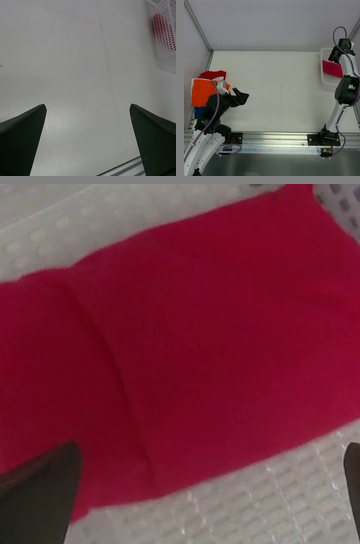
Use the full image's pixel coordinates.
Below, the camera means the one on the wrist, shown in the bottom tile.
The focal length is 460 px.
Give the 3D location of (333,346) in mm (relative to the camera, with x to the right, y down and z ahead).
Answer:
(74, -8, 217)

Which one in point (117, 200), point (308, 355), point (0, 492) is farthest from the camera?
point (117, 200)

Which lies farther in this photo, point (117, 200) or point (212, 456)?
point (117, 200)

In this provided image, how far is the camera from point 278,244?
23.6 centimetres

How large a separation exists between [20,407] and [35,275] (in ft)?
0.218

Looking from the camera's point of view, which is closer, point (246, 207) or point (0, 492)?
point (0, 492)

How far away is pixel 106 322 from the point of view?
221 millimetres

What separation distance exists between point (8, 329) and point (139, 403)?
7.1cm

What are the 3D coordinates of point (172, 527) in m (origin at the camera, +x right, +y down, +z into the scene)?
(-0.005, 0.104, 0.283)

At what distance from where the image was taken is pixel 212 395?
0.711 ft

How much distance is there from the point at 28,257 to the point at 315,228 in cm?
16.2

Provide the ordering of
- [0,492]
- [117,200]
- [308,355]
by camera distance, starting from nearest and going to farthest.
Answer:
[0,492]
[308,355]
[117,200]

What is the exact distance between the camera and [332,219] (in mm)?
239

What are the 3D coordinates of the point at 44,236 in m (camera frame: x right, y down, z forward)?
(-0.078, -0.073, 0.276)

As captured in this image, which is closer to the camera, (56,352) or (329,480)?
(56,352)

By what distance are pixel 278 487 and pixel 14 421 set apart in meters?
0.163

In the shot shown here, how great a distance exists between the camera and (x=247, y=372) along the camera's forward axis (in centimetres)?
21.7

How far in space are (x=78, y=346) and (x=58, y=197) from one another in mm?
101

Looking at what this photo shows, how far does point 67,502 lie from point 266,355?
0.119 m

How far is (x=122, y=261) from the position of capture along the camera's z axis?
233mm

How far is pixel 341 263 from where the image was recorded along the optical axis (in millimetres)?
226

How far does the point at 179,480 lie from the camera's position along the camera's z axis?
0.219 m

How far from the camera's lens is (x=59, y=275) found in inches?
9.17
